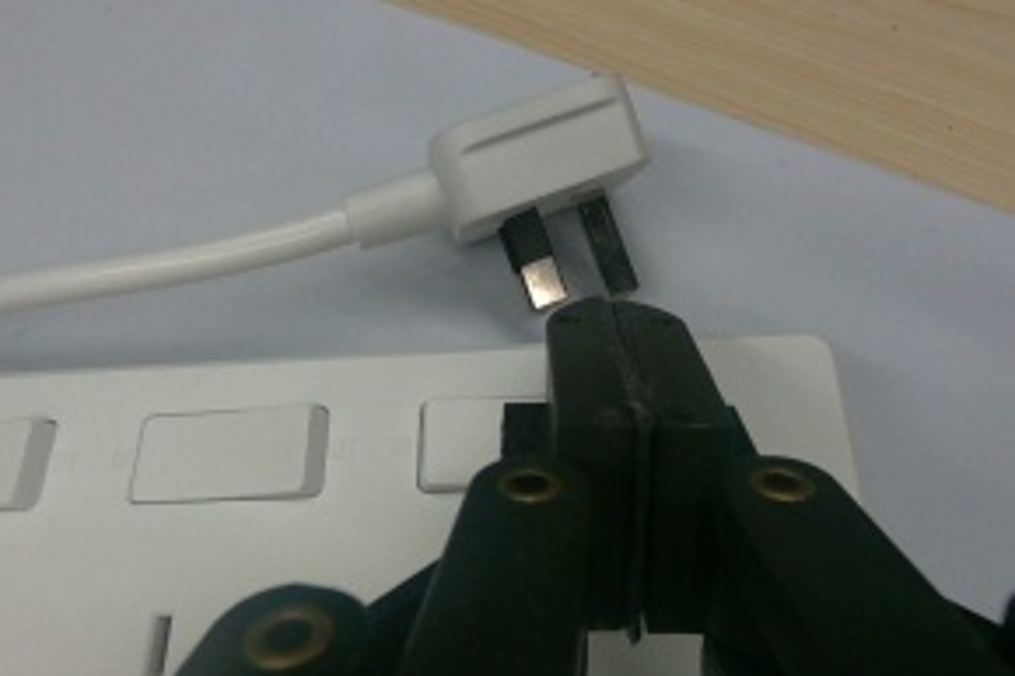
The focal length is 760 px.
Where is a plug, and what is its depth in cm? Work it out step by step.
Location: (533, 159)
Opposite edges: (476, 121), (539, 310)
Span in the image = √((539 − 476)² + (310 − 121)²) = 199 px
True span ≈ 3.4 cm
Depth = focal length × true span ÷ span in the image = 760 × 3.4 ÷ 199 = 13.0 cm
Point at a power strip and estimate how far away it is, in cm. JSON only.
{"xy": [50, 513], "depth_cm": 11.3}
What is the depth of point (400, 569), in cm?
10.6
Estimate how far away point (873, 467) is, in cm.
13.1
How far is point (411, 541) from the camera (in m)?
0.107
